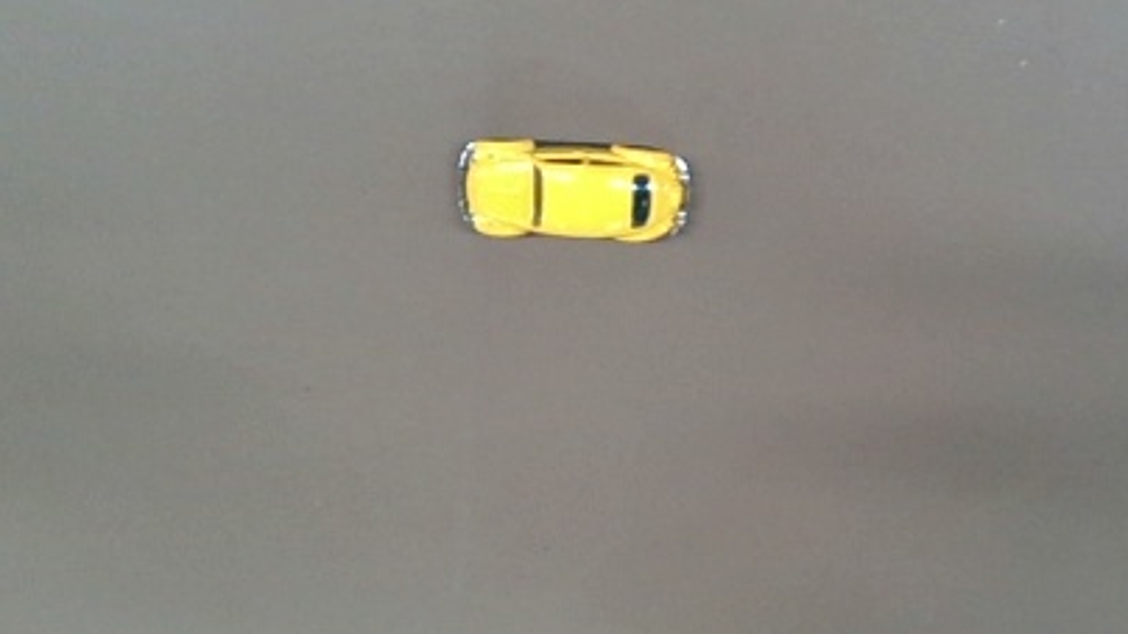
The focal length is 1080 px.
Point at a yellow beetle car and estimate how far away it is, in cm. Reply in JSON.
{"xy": [520, 185], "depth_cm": 51.4}
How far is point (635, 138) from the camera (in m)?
0.541
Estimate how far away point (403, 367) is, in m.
0.576
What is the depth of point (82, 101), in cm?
53.2
